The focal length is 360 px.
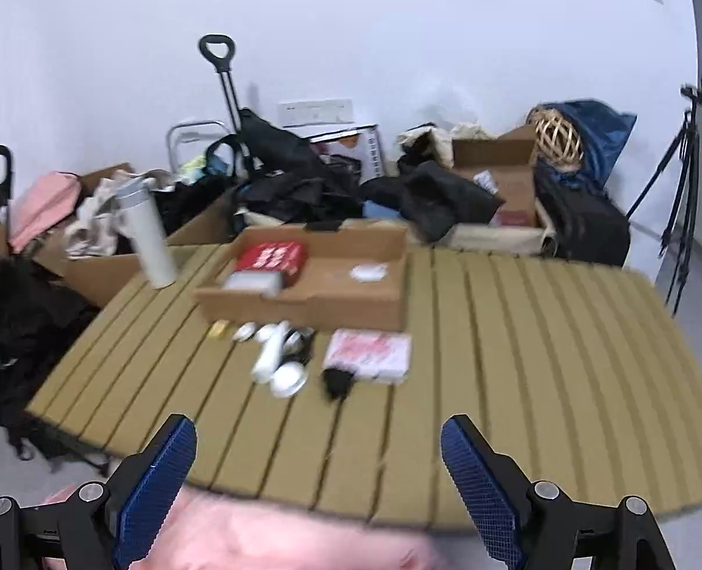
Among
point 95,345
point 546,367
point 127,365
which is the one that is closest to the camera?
point 546,367

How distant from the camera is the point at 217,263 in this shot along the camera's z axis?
577mm

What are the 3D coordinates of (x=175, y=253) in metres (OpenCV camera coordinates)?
(-0.412, -0.082, 0.769)

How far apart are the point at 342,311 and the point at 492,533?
41.6 centimetres

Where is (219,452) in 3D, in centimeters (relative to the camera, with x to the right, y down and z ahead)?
(-14.9, 19.0, 35.6)

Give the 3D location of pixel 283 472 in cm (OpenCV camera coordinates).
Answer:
(-6.9, 19.7, 33.5)

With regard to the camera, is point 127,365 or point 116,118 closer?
point 127,365

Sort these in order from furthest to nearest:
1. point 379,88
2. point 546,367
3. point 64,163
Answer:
point 64,163 → point 379,88 → point 546,367

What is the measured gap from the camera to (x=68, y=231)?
79.8cm

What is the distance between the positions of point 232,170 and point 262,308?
774mm

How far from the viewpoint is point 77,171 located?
4.216 feet

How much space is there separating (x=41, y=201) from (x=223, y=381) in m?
1.344

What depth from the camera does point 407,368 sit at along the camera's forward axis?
450 mm

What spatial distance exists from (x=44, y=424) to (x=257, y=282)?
44.0cm

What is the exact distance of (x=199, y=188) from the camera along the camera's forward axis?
0.894 m

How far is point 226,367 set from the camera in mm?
465

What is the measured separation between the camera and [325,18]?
900 mm

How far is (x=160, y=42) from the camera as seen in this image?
961 millimetres

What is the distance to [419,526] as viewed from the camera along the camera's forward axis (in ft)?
0.920

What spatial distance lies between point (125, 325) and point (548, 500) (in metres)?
0.672

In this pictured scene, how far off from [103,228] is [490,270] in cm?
97.6

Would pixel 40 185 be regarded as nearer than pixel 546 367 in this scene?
No
